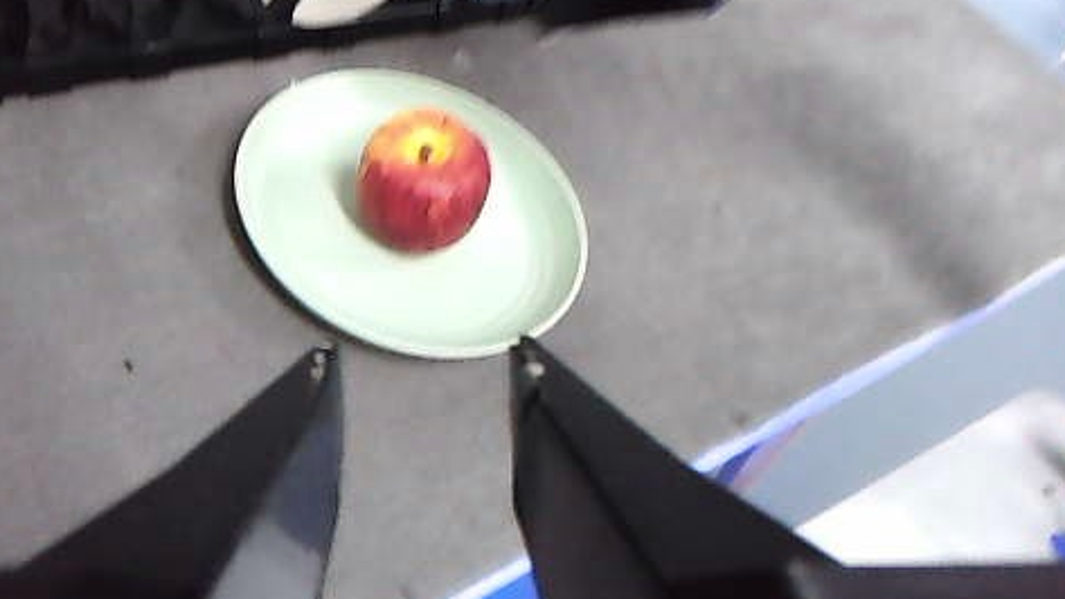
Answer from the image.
**Camera distance of the green plate? [centimetres] Digits only.**
54.1

**I'm curious how wide the green plate is. [centimetres] Digits only.**
19.8

**i wonder if the apple is wider than 3.2 cm
Return a boolean.**
true

